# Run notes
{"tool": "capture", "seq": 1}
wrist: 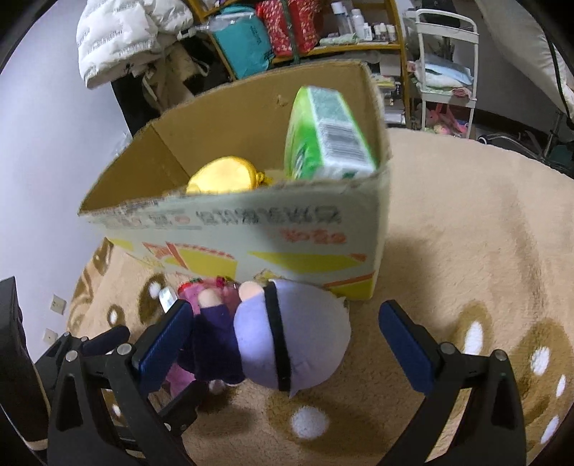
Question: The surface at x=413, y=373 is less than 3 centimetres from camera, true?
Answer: No.

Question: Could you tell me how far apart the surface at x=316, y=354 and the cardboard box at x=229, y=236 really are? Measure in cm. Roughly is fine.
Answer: 7 centimetres.

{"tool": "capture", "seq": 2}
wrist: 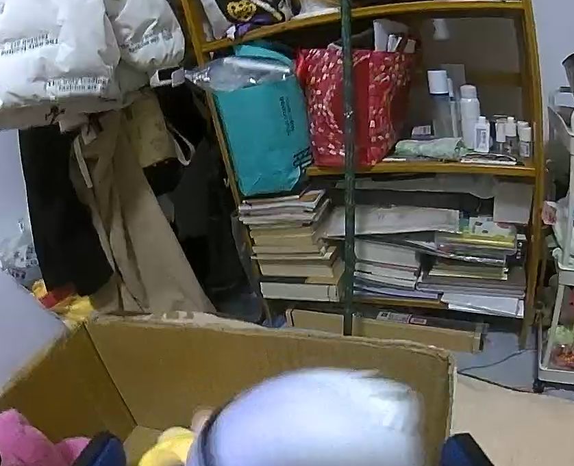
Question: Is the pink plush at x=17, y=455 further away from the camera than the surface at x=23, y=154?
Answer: No.

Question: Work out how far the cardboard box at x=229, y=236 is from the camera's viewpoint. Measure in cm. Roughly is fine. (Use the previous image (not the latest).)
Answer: 10 centimetres.

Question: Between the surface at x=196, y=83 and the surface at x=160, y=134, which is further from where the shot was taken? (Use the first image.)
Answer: The surface at x=196, y=83.

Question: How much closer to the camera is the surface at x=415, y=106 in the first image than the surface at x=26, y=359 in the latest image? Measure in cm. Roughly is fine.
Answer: 42 centimetres.

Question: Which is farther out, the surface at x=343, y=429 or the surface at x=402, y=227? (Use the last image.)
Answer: The surface at x=402, y=227.

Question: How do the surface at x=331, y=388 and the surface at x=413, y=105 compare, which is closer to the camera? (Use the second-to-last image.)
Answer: The surface at x=331, y=388.

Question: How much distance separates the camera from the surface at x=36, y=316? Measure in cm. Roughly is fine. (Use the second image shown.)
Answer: 111 centimetres.

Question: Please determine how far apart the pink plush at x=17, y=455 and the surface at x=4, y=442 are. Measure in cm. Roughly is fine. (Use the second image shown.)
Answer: 1 centimetre.

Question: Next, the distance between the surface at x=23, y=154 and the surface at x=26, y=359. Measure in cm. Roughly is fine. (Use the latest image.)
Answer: 64 centimetres.

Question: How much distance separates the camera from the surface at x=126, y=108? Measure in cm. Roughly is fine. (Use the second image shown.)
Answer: 97 centimetres.

